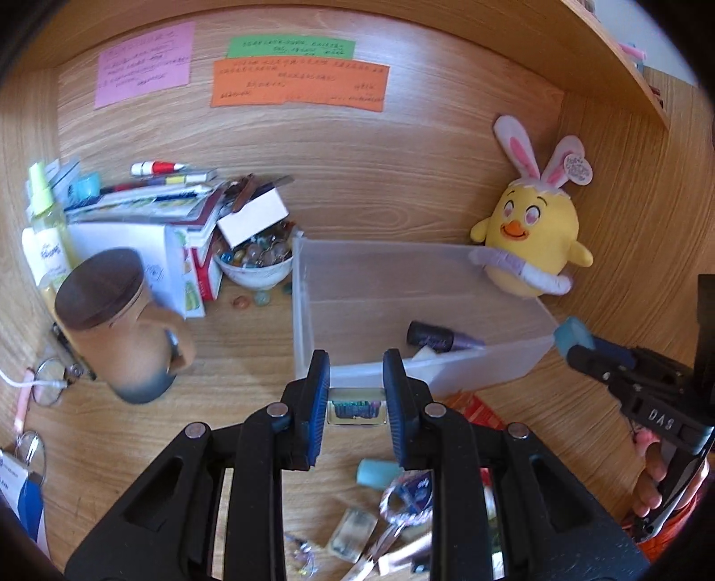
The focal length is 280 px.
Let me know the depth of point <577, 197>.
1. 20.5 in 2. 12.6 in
2
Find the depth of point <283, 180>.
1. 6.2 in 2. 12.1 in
2
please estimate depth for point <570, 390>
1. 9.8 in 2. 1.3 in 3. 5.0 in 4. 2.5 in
1
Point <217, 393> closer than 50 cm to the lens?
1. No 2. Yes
2
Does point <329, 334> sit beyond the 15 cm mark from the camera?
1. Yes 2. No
1
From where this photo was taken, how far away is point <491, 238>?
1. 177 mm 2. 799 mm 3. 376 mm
3
